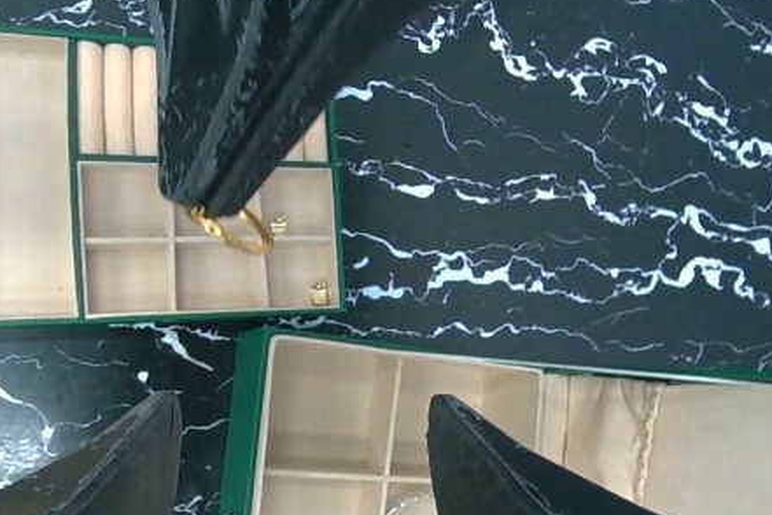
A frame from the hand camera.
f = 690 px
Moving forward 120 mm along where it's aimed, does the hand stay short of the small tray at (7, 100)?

yep

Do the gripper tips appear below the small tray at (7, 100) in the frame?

yep

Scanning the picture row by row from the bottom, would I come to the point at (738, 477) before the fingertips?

yep

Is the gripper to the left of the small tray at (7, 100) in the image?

nope

